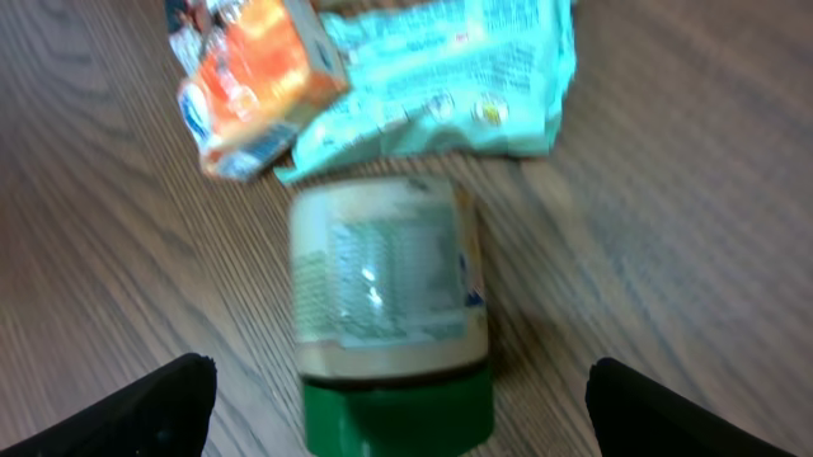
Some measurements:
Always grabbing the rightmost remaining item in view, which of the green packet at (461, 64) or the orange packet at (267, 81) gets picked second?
the orange packet
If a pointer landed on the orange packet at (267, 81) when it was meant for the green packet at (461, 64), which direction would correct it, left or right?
right
